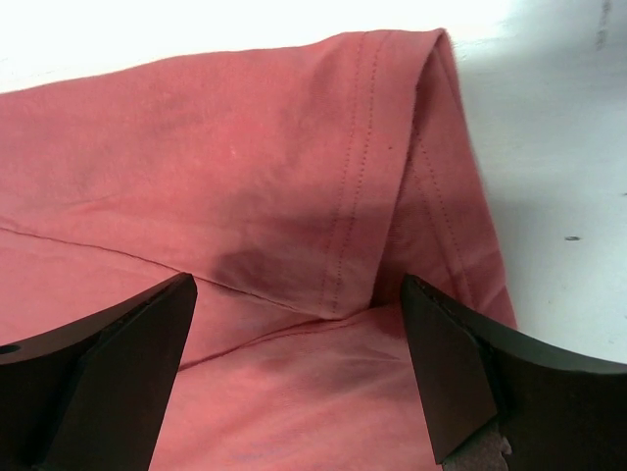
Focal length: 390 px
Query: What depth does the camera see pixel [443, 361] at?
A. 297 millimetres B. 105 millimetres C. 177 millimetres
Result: B.
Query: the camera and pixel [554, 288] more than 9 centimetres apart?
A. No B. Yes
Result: B.
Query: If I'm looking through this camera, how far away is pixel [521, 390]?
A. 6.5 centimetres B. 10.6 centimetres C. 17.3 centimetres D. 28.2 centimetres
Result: A.
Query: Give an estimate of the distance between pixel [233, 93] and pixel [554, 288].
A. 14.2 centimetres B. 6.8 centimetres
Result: A.
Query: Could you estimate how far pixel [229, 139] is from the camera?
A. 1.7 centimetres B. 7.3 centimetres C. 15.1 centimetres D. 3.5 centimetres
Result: C.
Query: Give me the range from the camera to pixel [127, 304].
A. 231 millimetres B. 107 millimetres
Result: B.
